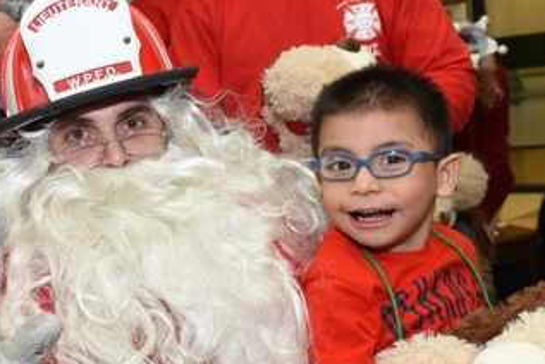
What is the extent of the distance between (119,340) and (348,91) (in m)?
0.57

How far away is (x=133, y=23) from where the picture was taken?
67.6 inches

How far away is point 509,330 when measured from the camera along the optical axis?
1.35 m

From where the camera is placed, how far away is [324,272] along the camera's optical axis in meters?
1.47

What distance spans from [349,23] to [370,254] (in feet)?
3.87

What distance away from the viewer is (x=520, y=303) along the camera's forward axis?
1420 millimetres

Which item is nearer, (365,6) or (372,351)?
(372,351)

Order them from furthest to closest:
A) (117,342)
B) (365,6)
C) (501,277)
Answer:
(501,277)
(365,6)
(117,342)

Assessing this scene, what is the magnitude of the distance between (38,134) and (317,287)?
557 millimetres

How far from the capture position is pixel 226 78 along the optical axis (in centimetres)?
266

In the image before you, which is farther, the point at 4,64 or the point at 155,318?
the point at 4,64

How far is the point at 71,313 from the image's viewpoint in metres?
1.32

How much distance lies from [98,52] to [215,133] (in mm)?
257

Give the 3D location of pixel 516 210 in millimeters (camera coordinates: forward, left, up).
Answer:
(9185, -2229, -265)

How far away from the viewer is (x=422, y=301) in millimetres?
1532

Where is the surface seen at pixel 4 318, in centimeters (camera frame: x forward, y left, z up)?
(130, 37, -19)

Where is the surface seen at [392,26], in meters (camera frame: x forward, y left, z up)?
(2.66, -0.32, 0.42)

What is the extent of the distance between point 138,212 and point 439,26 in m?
1.42

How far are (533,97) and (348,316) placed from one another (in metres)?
9.52

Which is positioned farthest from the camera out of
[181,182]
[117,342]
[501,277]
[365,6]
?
[501,277]

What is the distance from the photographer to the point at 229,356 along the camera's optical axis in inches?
53.2

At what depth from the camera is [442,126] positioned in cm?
161

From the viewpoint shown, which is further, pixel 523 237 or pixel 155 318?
pixel 523 237
